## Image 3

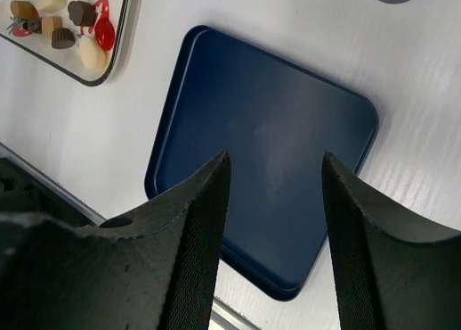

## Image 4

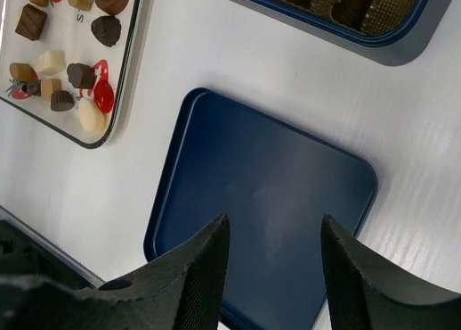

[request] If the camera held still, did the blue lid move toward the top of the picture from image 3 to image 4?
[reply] no
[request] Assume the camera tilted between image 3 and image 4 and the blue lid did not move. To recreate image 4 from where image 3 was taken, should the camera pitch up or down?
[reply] up
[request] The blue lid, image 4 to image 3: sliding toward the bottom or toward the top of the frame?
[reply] toward the top
